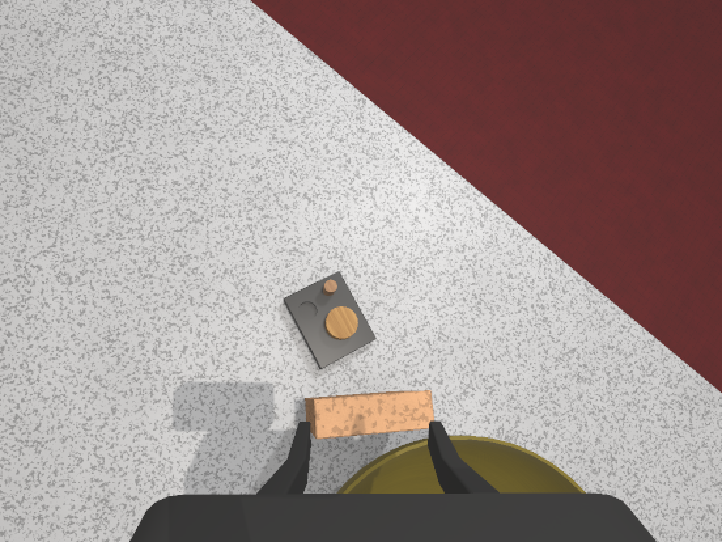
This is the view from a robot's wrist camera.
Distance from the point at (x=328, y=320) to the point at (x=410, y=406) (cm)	11
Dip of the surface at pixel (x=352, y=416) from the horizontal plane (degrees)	0
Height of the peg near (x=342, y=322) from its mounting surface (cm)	1
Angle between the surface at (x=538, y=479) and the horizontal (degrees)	72
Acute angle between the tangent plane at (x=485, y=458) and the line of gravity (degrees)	28
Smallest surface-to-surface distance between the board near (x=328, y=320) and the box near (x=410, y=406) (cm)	2
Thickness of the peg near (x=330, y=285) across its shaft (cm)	1
